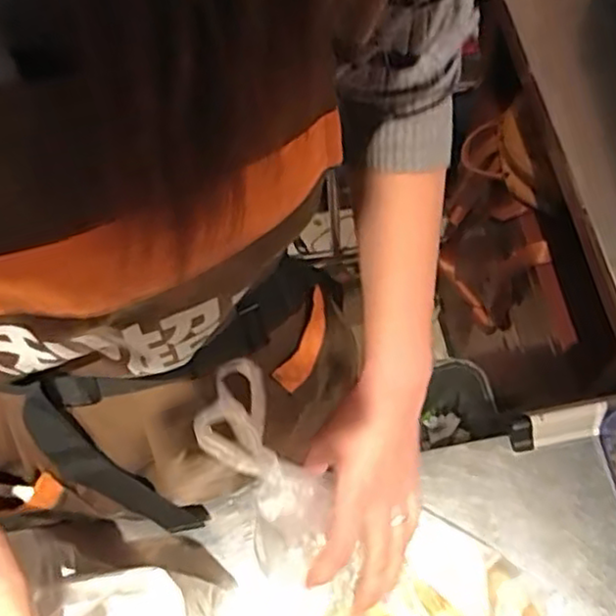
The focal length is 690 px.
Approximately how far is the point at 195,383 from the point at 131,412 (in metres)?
0.047

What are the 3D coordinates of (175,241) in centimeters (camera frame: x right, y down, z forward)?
(-4.6, -2.3, 25.2)

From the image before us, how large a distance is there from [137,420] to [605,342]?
0.528m

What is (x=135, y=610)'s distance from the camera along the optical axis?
17.39 inches

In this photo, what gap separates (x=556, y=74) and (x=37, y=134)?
78.7 centimetres

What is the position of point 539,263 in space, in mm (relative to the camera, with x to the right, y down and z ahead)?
(329, -60, 958)

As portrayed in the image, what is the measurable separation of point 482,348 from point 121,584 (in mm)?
917

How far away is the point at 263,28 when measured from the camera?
0.670 ft

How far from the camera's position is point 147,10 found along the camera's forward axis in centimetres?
19.6

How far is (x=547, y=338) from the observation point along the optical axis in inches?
37.02

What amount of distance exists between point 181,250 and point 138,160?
0.044m

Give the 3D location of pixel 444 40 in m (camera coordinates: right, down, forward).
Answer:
(0.079, -0.151, 0.399)

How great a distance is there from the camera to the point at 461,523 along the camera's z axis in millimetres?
603

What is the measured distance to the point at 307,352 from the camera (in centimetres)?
49.5

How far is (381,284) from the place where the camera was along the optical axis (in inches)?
19.36

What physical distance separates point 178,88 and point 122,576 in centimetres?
36.0

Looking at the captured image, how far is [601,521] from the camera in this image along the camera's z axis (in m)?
0.607

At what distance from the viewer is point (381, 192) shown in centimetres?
47.7
